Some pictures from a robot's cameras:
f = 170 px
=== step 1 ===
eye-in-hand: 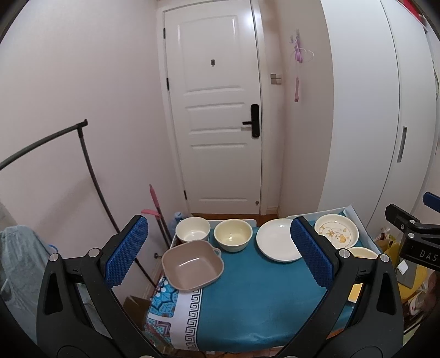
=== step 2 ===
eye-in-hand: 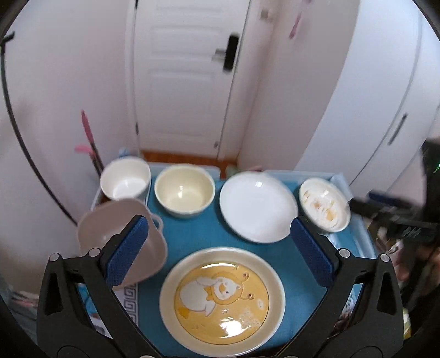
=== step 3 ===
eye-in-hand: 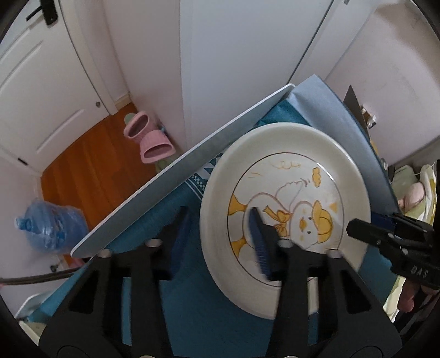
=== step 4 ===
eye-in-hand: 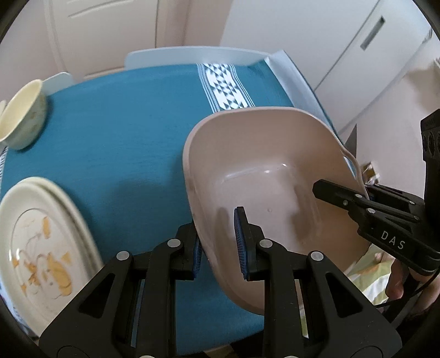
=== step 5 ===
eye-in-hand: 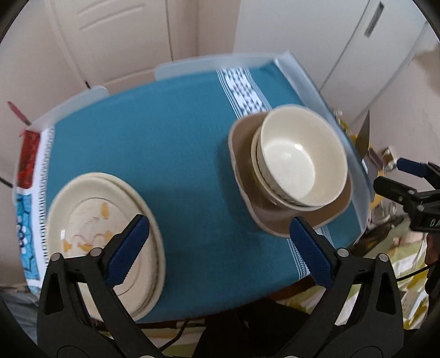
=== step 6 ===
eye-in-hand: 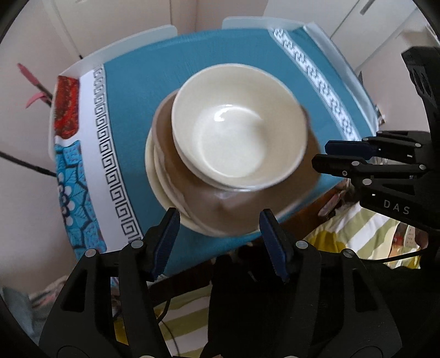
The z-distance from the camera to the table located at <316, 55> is thirty-four centimetres.
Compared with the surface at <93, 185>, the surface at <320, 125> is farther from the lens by eight centimetres.
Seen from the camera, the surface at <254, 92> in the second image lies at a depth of one hundred eight centimetres.
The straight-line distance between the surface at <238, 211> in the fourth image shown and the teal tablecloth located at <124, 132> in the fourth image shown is sixteen centimetres.
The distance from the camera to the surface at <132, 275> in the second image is twenty-six centimetres.
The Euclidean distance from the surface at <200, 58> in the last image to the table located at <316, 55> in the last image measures thirty-five centimetres.
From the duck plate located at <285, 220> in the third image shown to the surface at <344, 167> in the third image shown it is eight centimetres.
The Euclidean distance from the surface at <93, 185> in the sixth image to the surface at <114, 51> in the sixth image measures thirty centimetres.
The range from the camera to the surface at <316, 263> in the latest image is six centimetres.
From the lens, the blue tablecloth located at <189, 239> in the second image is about thirty-four centimetres away.
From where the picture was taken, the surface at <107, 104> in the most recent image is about twenty-four centimetres away.
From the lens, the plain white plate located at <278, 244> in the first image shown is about fifty-four centimetres away.
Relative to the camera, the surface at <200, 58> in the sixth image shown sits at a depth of twenty-eight centimetres.
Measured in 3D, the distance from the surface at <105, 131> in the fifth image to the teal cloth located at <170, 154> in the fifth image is fifteen centimetres.
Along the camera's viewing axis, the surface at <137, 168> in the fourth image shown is sixteen centimetres out.
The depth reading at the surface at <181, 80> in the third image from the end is twenty-three centimetres.
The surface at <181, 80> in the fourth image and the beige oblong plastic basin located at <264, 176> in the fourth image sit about nineteen centimetres from each other.
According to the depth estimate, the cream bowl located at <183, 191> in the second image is thirty-nine centimetres from the camera.
